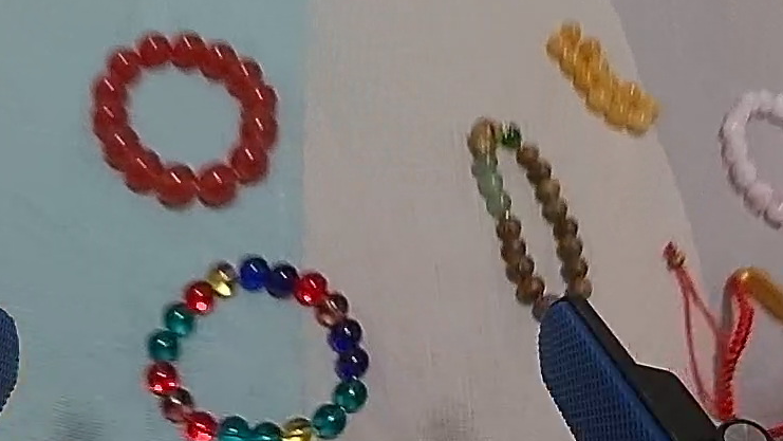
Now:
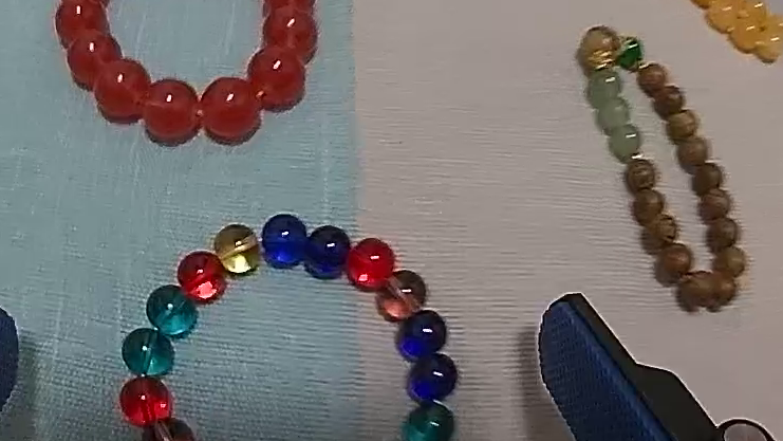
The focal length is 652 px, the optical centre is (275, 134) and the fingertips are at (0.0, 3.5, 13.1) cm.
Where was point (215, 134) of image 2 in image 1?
[206, 202]
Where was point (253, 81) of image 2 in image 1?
[232, 164]
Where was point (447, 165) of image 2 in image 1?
[366, 223]
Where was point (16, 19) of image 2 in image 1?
[58, 115]
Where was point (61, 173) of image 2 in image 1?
[97, 230]
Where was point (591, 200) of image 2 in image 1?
[470, 245]
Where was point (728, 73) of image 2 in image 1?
[598, 146]
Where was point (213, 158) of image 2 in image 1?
[206, 218]
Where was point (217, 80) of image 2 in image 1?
[207, 163]
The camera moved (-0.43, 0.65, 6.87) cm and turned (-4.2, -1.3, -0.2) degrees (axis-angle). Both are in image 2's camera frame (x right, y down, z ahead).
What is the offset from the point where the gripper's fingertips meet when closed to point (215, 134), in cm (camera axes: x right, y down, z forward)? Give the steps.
Match in image 1: (206, 202)
Lens distortion: small
Without the rotation = (206, 202) rotated by (4.2, 1.3, 0.2) degrees = (221, 154)
Shift in y = 154 − 134 = 20 px
Pixels from centre = 154 − 134 = 20 px
Depth = (focal length × move down − pixels from centre × move ahead) / shift = (652 × 0.65 − 20 × 6.87) / 20 = (423.8 − 137.4) / 20 = 286.4 / 20 = 14.3 cm
Right of the camera = (x − centre x) × depth / focal length = (215 − 275) × 14.3 / 652 = -1.3 cm
Down from the camera = (y − centre y) × depth / focal length = (134 − 134) × 14.3 / 652 = 0.0 cm
Offset = (right, down, depth) − fingertips = (-1.3, 0.0, 14.3) − (0.0, 3.5, 13.1) = (-1.3, -3.5, 1.2) cm
Would closing now pinch that exact spot? no
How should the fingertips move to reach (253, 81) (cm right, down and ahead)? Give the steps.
Match in image 1: (232, 164)
Lens distortion: small
Without the rotation = (232, 164) rotated by (4.2, 1.3, 0.2) degrees = (247, 116)
Shift in y = 116 − 81 = 35 px
Pixels from centre = 116 − 134 = -18 px
Depth = (focal length × move down − pixels from centre × move ahead) / shift = (652 × 0.65 − (-18) × 6.87) / 35 = (423.8 − (-123.66)) / 35 = 547.46 / 35 = 15.6 cm
Right of the camera = (x − centre x) × depth / focal length = (253 − 275) × 15.6 / 652 = -0.5 cm
Down from the camera = (y − centre y) × depth / focal length = (81 − 134) × 15.6 / 652 = -1.3 cm
Offset = (right, down, depth) − fingertips = (-0.5, -1.3, 15.6) − (0.0, 3.5, 13.1) = (-0.5, -4.8, 2.5) cm
Would closing now pinch that exact spot? no
